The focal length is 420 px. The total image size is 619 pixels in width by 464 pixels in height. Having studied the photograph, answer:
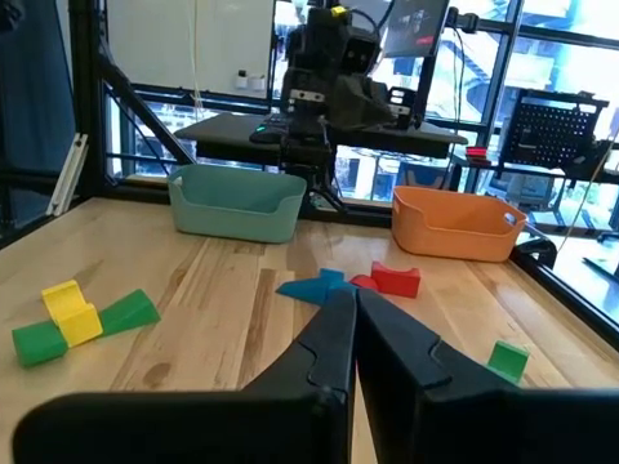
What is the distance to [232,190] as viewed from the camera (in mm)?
718

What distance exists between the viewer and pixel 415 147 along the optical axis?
3.597 ft

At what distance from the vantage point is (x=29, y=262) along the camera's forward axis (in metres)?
0.490

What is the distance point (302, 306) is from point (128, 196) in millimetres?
437

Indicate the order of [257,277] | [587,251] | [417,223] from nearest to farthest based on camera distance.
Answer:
[257,277]
[417,223]
[587,251]

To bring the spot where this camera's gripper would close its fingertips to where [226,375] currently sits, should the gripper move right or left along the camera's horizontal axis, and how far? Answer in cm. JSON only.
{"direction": "left", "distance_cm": 8.2}

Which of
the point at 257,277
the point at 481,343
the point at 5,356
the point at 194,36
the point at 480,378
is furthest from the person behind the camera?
the point at 194,36

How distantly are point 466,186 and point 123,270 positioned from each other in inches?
124.83

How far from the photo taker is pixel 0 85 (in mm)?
2175

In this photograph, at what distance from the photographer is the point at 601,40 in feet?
10.718

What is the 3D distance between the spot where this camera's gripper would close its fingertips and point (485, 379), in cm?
5.0

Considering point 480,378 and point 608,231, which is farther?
point 608,231

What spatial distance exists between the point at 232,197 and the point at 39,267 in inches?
12.41

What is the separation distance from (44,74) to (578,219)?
13.087 feet

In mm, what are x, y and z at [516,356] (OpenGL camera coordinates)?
(189, -114, -377)

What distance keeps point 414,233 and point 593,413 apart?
24.50 inches

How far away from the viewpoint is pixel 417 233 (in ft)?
2.100

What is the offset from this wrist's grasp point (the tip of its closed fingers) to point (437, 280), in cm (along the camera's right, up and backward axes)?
(16.6, -4.8, -47.1)

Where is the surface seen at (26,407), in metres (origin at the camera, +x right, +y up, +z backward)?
(-0.198, -0.123, -0.294)

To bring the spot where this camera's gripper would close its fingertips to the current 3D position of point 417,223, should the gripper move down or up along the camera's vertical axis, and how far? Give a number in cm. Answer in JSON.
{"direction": "up", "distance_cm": 3.2}

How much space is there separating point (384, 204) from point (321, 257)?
0.296 meters

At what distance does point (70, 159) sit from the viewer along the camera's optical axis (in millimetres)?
680

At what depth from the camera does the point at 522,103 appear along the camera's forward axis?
2.142 metres

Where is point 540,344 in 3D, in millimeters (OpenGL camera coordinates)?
(253, -123, -449)

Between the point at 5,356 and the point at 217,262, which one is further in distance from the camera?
the point at 217,262

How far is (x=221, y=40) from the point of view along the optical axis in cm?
296.1
